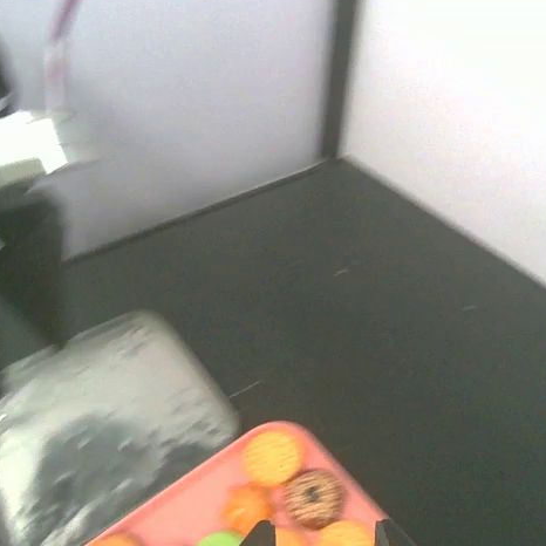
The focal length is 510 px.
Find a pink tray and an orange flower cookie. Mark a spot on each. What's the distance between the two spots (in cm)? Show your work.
Pink tray: at (176, 517), depth ≈ 38.0 cm
Orange flower cookie: at (273, 451), depth ≈ 41.6 cm
Gap across the image ≈ 7.9 cm
Depth gap = 41.6 − 38.0 = 3.6 cm
Total distance = √(gap across the image² + depth gap²) = √(7.9² + 3.6²) = 8.7 cm
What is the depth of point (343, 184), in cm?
76.5
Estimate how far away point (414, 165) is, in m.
0.740
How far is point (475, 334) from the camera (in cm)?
55.4
